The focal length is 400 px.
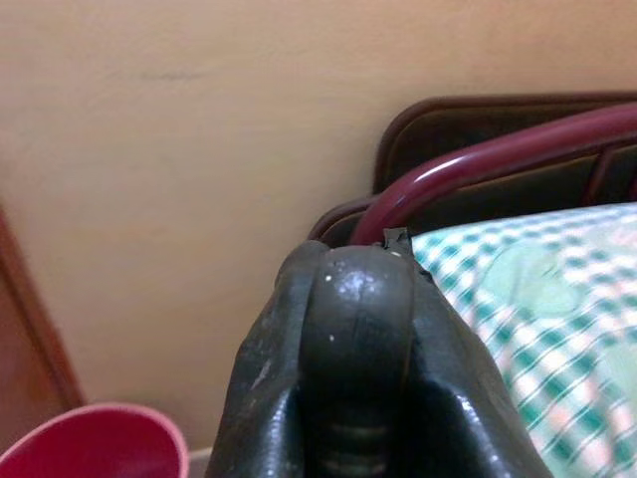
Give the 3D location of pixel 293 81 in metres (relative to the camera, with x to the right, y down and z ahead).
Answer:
(-0.034, -0.206, 0.536)

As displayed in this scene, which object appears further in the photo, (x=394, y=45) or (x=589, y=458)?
(x=394, y=45)

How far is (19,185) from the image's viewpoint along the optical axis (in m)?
0.542

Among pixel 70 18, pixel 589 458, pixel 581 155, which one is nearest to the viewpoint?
pixel 589 458

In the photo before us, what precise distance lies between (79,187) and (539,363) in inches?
22.99

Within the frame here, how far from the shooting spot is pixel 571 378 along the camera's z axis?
0.962ft

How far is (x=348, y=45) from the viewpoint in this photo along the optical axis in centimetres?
52.7

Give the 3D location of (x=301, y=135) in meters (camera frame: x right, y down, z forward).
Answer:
(-0.025, -0.141, 0.573)

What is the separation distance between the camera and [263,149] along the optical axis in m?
0.574

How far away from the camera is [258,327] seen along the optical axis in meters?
0.071

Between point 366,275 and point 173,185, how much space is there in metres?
0.564

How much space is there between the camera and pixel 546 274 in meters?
0.379

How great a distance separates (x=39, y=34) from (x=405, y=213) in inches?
18.77

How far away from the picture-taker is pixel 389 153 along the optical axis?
0.586 meters

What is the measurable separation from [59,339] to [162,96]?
0.453 m

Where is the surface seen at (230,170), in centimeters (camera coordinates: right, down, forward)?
(-12.7, -9.3, 58.1)

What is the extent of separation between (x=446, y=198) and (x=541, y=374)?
0.864 ft

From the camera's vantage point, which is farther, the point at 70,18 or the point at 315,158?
the point at 315,158

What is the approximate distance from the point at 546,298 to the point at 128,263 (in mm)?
567

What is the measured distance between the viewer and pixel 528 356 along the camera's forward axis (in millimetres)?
319

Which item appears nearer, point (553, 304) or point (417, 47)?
point (553, 304)

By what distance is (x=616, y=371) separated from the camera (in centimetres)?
29.0

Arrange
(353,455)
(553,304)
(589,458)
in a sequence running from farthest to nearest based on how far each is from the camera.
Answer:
(553,304), (589,458), (353,455)
